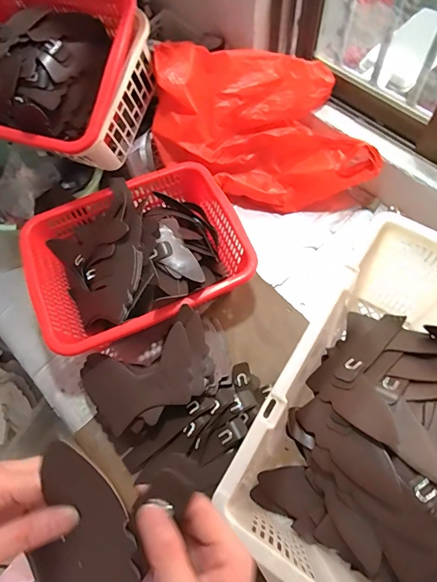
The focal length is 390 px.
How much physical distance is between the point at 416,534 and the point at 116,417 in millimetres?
450

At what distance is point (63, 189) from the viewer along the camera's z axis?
2.775ft

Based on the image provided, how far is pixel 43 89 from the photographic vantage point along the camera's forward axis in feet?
2.293

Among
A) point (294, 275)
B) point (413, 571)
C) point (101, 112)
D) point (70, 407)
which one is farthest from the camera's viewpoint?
point (294, 275)

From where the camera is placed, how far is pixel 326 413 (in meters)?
0.484

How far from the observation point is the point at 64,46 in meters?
0.696

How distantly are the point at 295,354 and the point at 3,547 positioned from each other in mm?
275

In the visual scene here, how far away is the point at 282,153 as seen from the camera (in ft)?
2.832

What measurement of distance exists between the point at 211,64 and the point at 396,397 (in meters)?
0.703

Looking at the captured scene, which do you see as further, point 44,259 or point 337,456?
point 44,259

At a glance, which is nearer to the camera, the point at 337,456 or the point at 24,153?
the point at 337,456

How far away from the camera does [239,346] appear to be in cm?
75.6

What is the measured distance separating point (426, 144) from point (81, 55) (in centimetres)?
68.5

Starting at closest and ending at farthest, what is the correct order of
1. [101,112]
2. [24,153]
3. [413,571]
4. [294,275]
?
[413,571] < [101,112] < [294,275] < [24,153]

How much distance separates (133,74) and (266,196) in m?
0.356

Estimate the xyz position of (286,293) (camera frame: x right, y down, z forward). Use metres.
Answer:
(0.140, 0.005, 0.796)

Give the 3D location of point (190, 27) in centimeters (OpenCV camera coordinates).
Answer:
(-6.9, -65.5, 94.9)

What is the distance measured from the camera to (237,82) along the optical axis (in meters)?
0.790

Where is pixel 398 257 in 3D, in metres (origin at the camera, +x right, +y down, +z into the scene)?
(0.235, -0.044, 0.501)

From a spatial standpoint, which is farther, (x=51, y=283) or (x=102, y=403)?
(x=51, y=283)

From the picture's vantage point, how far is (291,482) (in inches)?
19.40

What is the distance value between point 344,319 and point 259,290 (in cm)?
23.5

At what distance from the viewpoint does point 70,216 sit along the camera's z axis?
78.3 cm
